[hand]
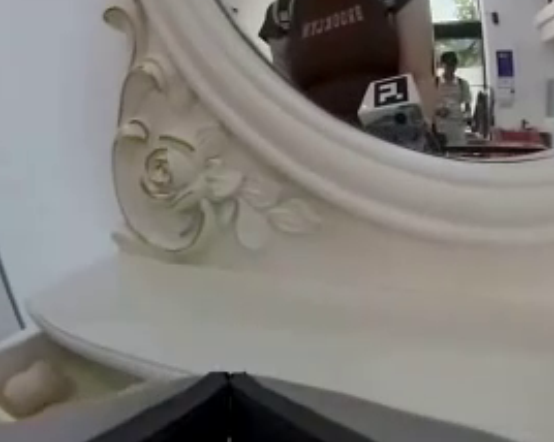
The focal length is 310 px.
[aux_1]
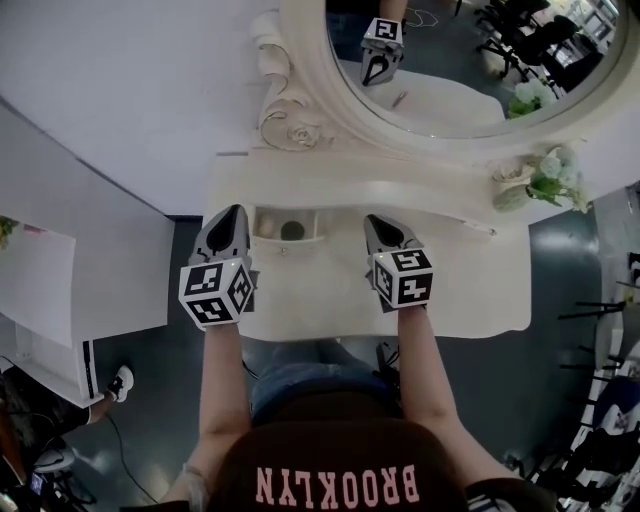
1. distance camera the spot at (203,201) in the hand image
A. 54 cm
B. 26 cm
B
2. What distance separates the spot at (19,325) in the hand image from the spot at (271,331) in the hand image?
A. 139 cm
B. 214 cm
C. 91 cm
C
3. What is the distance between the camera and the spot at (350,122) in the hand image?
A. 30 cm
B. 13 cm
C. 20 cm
C
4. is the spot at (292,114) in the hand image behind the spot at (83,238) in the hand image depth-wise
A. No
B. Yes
A
